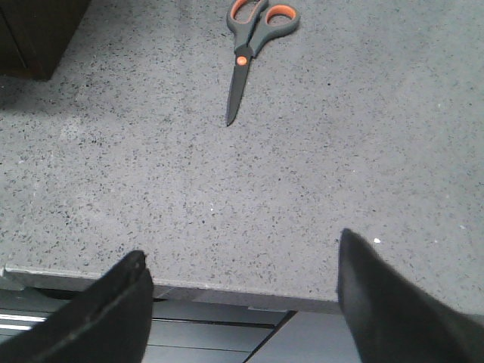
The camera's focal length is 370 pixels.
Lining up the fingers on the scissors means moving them 0 inches to the right and 3 inches up.
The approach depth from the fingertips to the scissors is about 13 inches.
